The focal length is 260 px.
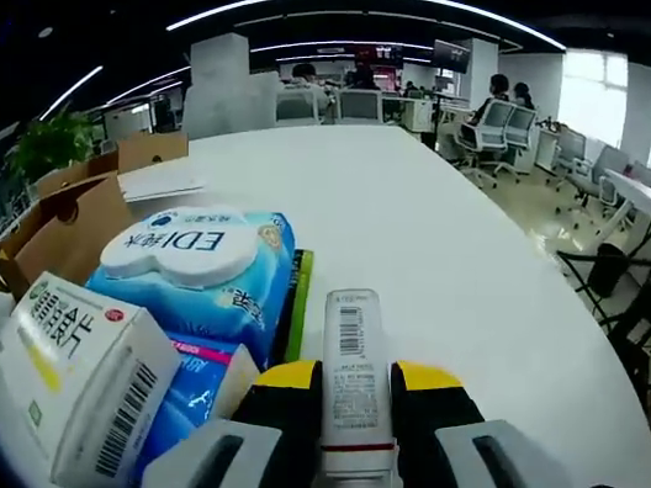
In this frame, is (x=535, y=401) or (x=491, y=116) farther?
(x=491, y=116)

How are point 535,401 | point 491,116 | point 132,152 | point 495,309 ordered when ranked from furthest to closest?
point 491,116
point 132,152
point 495,309
point 535,401

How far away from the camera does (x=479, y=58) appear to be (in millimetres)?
3817

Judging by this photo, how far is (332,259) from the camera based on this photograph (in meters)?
0.222

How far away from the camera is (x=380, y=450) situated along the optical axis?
6.7 centimetres

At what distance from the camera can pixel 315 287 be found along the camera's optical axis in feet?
0.635

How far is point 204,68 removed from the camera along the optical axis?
4.198 metres

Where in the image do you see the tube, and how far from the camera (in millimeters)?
(354, 377), 94 millimeters

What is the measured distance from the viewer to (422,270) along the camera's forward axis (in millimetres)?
202

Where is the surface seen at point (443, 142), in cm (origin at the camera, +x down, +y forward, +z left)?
(-140.6, 310.7, -158.8)

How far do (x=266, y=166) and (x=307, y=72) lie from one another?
2595mm

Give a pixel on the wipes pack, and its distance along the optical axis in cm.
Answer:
[197, 272], 11.0 cm

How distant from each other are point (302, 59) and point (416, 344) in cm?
591.2

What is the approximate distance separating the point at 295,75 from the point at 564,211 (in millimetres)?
3417

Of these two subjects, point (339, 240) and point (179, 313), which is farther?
point (339, 240)

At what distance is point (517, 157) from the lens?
2.730 m

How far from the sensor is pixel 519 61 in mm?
3196

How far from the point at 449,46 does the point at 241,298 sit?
11.109 feet

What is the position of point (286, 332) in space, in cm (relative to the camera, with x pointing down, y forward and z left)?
(5.3, 15.1, 2.4)
